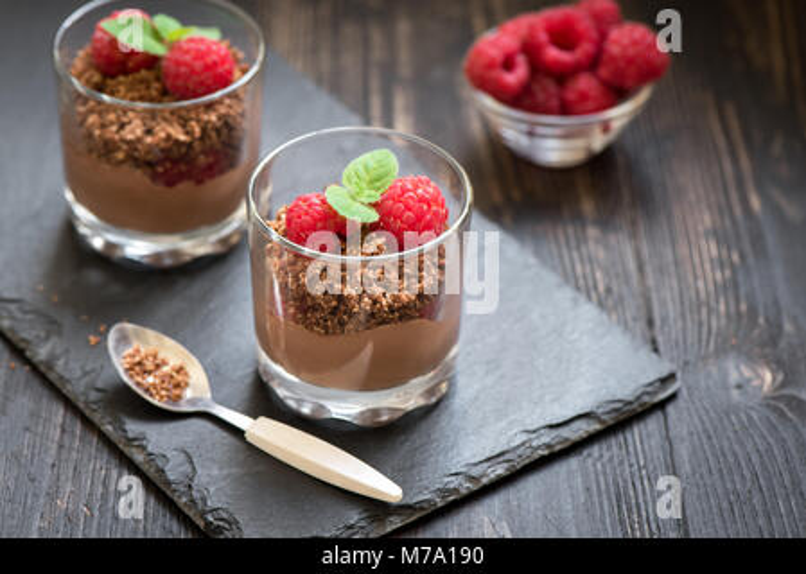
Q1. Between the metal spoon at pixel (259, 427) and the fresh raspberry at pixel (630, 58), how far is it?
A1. approx. 8.8 inches

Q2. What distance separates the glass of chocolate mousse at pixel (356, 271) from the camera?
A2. approx. 21.8 inches

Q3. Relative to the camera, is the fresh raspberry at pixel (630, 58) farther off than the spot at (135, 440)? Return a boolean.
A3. true

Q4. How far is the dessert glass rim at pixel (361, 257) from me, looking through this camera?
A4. approx. 21.6 inches

